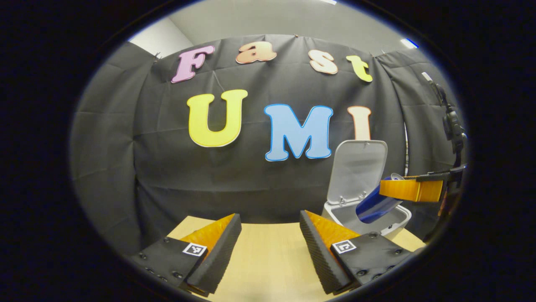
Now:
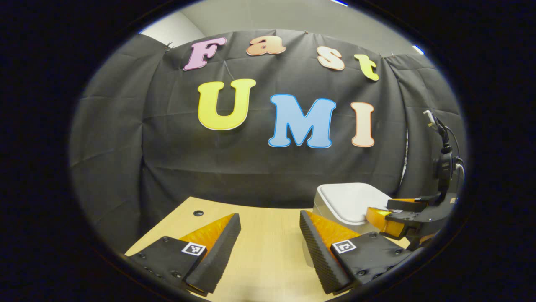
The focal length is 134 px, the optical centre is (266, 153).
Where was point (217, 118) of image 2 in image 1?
[209, 134]
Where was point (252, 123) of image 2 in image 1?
[247, 137]
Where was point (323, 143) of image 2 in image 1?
[322, 153]
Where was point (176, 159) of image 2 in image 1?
[171, 178]
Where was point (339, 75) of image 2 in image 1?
[333, 79]
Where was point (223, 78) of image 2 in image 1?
[213, 89]
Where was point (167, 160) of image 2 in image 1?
[161, 178]
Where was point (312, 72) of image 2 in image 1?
[305, 78]
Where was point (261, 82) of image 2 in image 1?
[254, 93]
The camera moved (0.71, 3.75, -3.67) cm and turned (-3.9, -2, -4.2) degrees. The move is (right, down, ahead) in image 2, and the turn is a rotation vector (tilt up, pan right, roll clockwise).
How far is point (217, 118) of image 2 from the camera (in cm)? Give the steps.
Same point in image 1: (209, 134)
Lens distortion: too large to triangulate
Estimated depth ≈ 63.0 cm
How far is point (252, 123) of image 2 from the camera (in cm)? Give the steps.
Same point in image 1: (247, 137)
Lens distortion: small
Corrected for the turn = (247, 137) rotated by (3.9, 2, 4.2) degrees = (253, 127)
Disparity in y = 127 - 123 = 4 px, too small to triangulate
Estimated depth ≈ 63.7 cm
